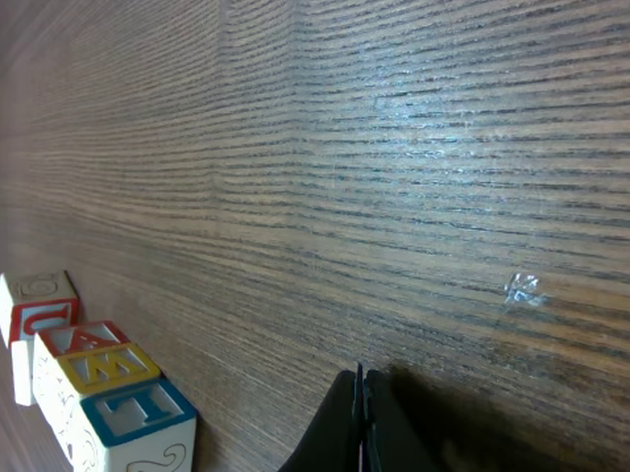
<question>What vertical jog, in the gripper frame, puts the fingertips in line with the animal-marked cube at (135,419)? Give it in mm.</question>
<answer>46 mm down</answer>
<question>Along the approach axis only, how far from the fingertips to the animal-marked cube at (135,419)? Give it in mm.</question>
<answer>32 mm</answer>
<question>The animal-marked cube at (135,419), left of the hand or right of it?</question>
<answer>left</answer>
